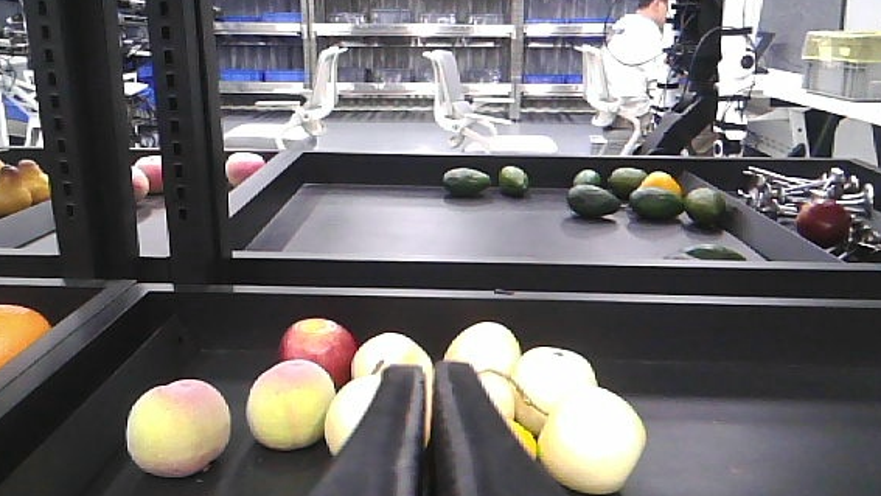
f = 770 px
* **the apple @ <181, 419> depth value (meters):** 0.615
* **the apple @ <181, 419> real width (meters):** 0.081
